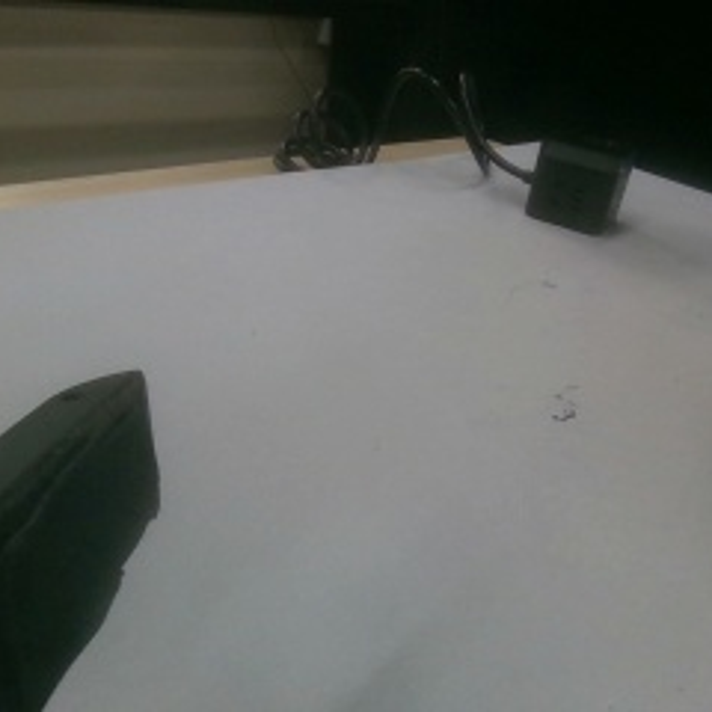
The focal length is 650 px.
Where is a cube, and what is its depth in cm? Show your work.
Location: (577, 185)
Endpoints: (533, 175), (621, 202)
Apparent size = √((621 - 533)² + (202 - 175)²) = 92 px
Real size ≈ 6.4 cm
Depth = focal length × real size / apparent size = 650 × 6.4 / 92 = 45.2 cm
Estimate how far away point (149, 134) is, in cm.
155.8
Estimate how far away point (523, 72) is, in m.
1.091
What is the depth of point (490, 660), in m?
0.168
